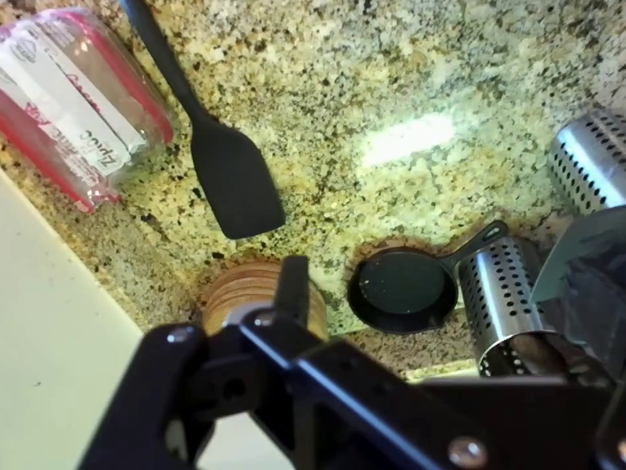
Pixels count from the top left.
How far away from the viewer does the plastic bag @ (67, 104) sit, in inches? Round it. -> That's 21 inches.
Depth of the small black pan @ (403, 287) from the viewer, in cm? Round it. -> That's 70 centimetres.
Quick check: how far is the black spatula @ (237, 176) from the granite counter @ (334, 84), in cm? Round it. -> Estimated: 18 centimetres.
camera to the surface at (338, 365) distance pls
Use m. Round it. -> Looks like 0.09 metres.
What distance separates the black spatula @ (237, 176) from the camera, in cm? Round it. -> 63 centimetres from the camera.
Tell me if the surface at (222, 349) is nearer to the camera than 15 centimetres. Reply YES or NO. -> YES
